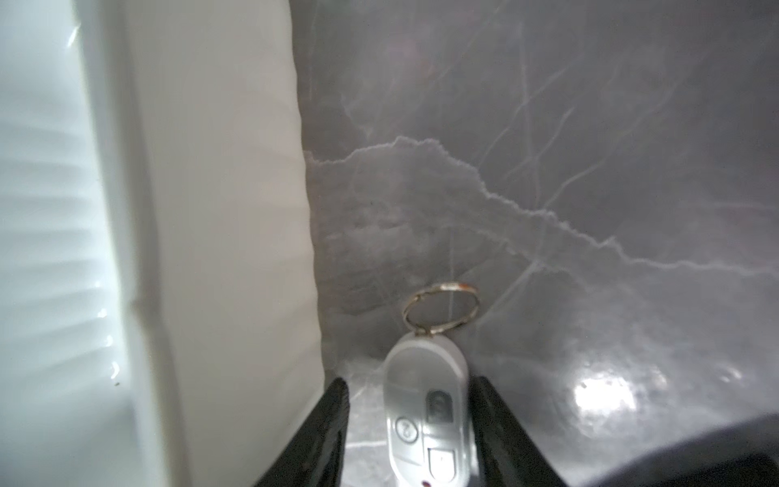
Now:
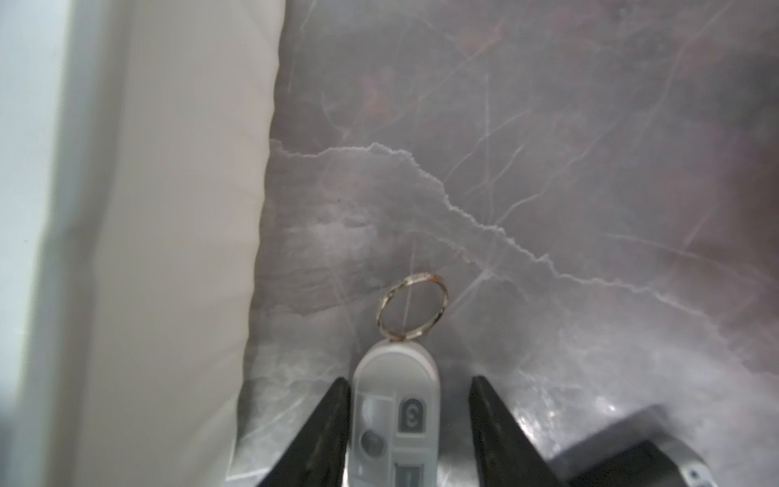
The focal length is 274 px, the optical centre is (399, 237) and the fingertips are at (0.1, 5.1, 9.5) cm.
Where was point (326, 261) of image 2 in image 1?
[367, 263]
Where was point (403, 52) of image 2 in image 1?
[418, 26]
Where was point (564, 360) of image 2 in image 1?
[642, 357]
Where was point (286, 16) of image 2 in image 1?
[294, 20]
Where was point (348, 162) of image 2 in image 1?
[375, 162]
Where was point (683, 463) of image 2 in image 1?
out of view
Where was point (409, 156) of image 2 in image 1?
[437, 145]
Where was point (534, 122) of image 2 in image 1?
[586, 74]
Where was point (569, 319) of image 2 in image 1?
[647, 310]
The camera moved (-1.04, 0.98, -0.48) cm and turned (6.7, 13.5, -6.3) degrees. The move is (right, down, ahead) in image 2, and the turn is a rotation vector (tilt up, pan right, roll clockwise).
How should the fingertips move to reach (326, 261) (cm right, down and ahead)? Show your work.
Match in image 1: (367, 263)
Lens distortion: small
Without the rotation = (367, 263) rotated by (-6.7, -13.5, 6.3) degrees = (292, 291)
Disparity in x = 292 − 326 = -34 px
Pixels from centre = 292 − 399 = -107 px
Depth = (focal length × move right − pixels from centre × move ahead) ÷ disparity = (274 × (-1.04) − (-107) × (-0.48)) ÷ (-34) = (-284.96 − 51.36) ÷ (-34) = -336.32 ÷ (-34) = 9.9 cm
Right of the camera = (x − centre x) × depth ÷ focal length = (326 − 399) × 9.9 ÷ 274 = -2.6 cm
Down from the camera = (y − centre y) × depth ÷ focal length = (261 − 237) × 9.9 ÷ 274 = 0.9 cm
From the fingertips = (right, down, depth) − fingertips = (-2.6, 0.9, 9.9) − (0.1, 5.1, 9.5) = (-2.7, -4.2, 0.4) cm
Between the fingers? no
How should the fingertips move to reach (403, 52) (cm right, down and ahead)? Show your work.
Match in image 1: (418, 26)
Lens distortion: small
Without the rotation = (418, 26) rotated by (-6.7, -13.5, 6.3) degrees = (374, 72)
Disparity in x = 374 − 403 = -29 px
Pixels from centre = 374 − 399 = -25 px
Depth = (focal length × move right − pixels from centre × move ahead) ÷ disparity = (274 × (-1.04) − (-25) × (-0.48)) ÷ (-29) = (-284.96 − 12) ÷ (-29) = -296.96 ÷ (-29) = 10.2 cm
Right of the camera ≈ 0.1 cm
Down from the camera ≈ -6.4 cm
From the fingertips = (right, down, depth) − fingertips = (0.1, -6.4, 10.2) − (0.1, 5.1, 9.5) = (0.0, -11.5, 0.7) cm
Between the fingers? no
